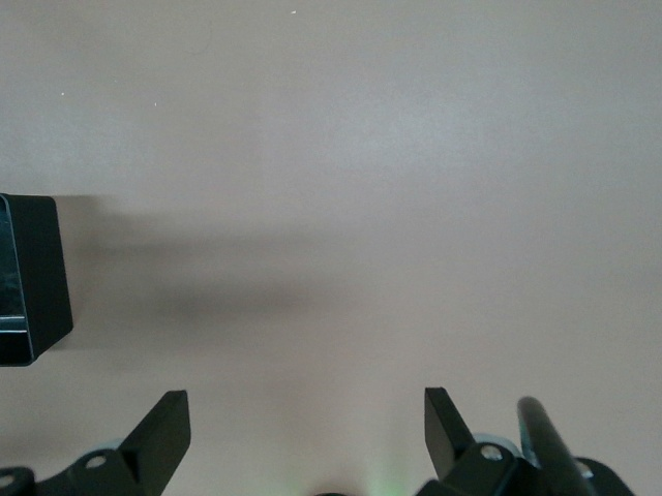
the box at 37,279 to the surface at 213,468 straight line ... 423 millimetres
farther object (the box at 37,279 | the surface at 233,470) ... the surface at 233,470
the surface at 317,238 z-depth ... 617 millimetres
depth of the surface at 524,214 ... 604 millimetres
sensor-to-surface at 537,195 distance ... 599 millimetres
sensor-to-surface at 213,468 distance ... 696 millimetres
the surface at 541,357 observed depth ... 646 millimetres
